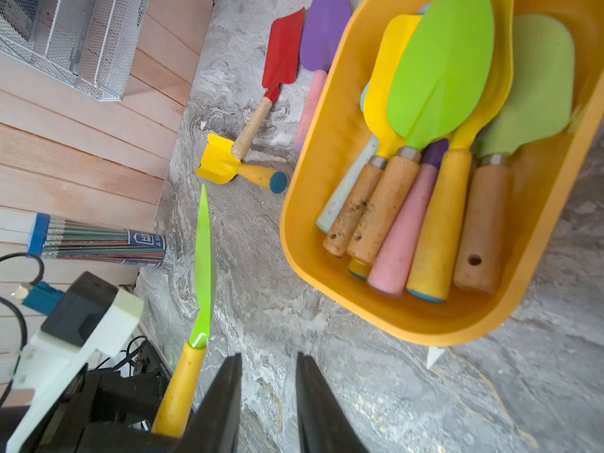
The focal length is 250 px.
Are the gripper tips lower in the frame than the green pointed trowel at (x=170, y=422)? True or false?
false
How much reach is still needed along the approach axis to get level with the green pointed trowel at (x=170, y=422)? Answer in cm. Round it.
4
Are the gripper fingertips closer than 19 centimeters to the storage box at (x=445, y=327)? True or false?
true
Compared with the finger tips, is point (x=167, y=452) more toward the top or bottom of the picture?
bottom
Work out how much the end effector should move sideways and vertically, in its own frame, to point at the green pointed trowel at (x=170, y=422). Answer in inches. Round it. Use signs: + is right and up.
(-3, -4)
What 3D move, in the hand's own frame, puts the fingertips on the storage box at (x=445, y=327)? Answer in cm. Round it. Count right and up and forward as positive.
(10, -3, 5)
